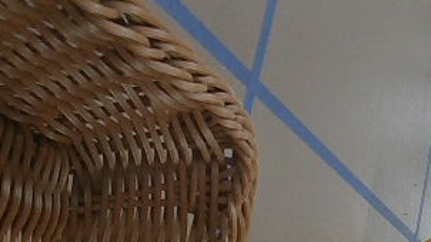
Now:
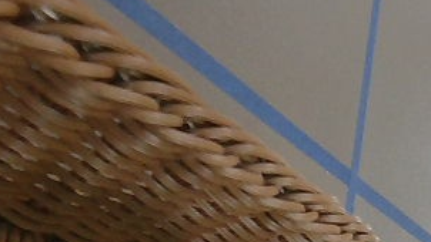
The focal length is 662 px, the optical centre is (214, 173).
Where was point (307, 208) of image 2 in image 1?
[155, 46]
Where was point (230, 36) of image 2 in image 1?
out of view
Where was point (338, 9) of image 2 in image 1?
out of view
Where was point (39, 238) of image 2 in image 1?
out of view
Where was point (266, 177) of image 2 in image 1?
out of view
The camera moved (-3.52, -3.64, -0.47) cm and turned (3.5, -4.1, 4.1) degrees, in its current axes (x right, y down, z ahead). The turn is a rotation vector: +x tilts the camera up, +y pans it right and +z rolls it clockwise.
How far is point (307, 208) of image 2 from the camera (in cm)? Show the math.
In image 1: (155, 46)
Lens distortion: small
With the camera's turn undone = (155, 46) rotated by (-3.5, 4.1, -4.1) degrees = (195, 91)
Disparity in y = 91 − 208 = -117 px
Pixels from centre = 91 − 173 = -82 px
Depth = (focal length × move down − pixels from centre × move ahead) ÷ disparity = (662 × (-3.64) − (-82) × (-0.47)) ÷ (-117) = (-2409.68 − 38.54) ÷ (-117) = -2448.22 ÷ (-117) = 20.9 cm
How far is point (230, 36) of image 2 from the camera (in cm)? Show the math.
In image 1: out of view, so can't triangulate
Estimated depth ≈ 29.4 cm
